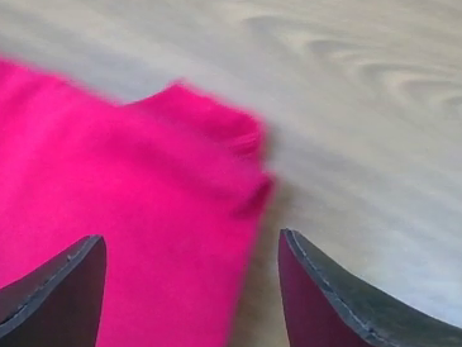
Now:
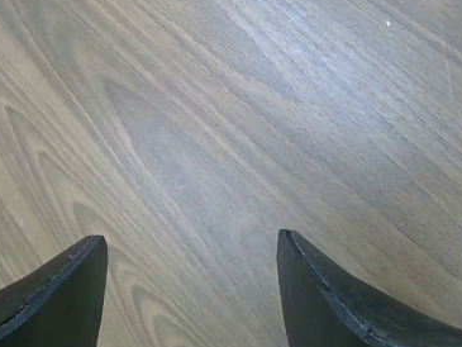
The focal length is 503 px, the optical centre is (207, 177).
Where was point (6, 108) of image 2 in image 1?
out of view
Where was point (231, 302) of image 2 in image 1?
out of view
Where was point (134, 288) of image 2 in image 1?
out of view
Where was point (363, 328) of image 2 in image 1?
on the gripper
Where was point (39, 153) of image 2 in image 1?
out of view
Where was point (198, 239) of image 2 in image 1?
out of view
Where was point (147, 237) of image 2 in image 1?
out of view
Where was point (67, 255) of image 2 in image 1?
on the gripper
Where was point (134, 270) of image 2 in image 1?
out of view
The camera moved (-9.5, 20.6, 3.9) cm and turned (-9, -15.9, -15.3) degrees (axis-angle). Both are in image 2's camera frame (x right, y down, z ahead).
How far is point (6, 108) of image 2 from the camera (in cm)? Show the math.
Same point in image 1: out of view, so can't triangulate
Depth by eye ≈ 33.8 cm
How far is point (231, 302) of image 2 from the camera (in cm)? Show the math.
Same point in image 1: out of view, so can't triangulate
Depth by eye ≈ 25.3 cm
